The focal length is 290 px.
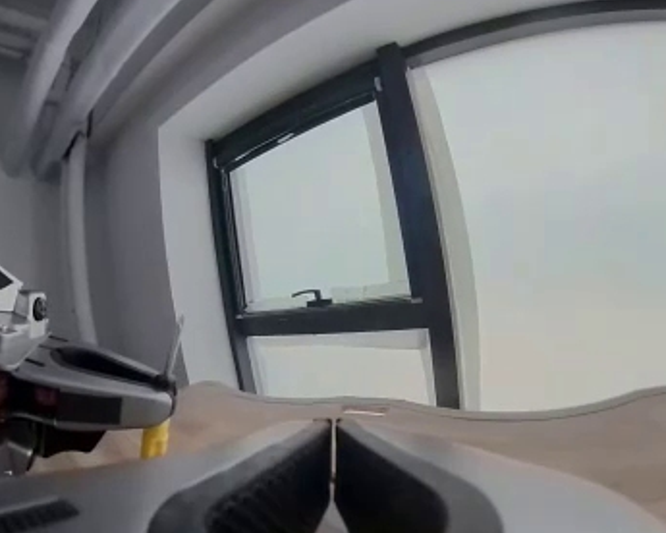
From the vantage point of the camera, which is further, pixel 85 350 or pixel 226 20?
pixel 226 20

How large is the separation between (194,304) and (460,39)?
1.425 metres

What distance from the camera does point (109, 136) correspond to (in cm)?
139.2

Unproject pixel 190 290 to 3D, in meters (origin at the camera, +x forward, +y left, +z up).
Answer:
(1.157, 0.605, -0.100)

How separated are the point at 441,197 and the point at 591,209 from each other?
47.2 centimetres

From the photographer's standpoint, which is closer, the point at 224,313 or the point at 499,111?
the point at 499,111

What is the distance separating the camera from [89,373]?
14.6 centimetres

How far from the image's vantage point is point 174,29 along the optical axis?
85.7cm

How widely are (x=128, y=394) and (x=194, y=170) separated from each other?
133.8 centimetres

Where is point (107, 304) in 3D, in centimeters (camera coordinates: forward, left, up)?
(141.4, 129.2, -20.8)

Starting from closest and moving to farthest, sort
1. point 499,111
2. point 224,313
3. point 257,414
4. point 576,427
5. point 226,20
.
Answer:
1. point 576,427
2. point 257,414
3. point 499,111
4. point 226,20
5. point 224,313

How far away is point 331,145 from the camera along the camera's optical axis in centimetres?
109.7

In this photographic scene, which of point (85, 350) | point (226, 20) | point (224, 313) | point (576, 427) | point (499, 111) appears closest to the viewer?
point (85, 350)

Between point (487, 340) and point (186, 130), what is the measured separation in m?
1.501

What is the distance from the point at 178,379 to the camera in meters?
1.098

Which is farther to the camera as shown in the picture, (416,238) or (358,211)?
(358,211)

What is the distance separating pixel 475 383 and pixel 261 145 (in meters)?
1.253

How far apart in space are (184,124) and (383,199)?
933 mm

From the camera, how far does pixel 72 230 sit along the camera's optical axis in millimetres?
1252

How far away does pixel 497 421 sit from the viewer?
0.456 metres

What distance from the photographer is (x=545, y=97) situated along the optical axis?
739mm

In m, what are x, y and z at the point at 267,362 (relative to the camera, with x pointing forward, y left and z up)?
(1.310, 0.309, -0.449)

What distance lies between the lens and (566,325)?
2.462ft
